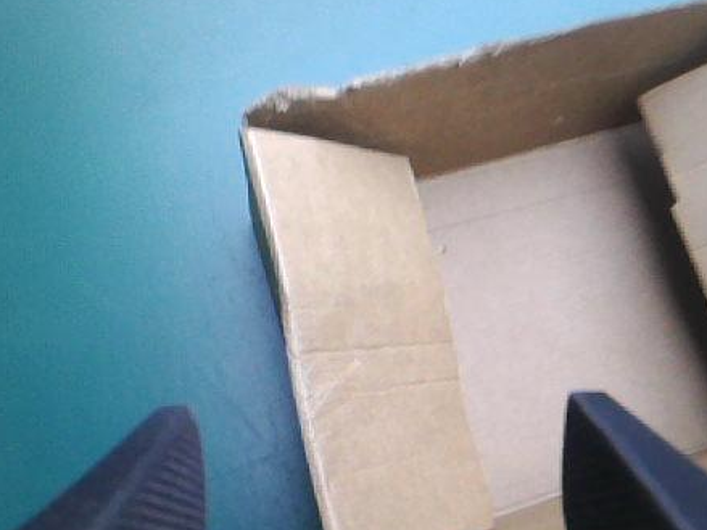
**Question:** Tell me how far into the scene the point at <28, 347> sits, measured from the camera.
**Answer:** Roughly 409 mm from the viewpoint.

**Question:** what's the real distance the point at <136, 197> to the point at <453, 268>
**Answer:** Somewhere around 176 mm.

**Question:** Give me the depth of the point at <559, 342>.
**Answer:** Close to 420 mm.

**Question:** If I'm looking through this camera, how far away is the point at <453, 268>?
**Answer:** The point at <453, 268> sits about 428 mm away.

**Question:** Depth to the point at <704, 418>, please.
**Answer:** About 414 mm.

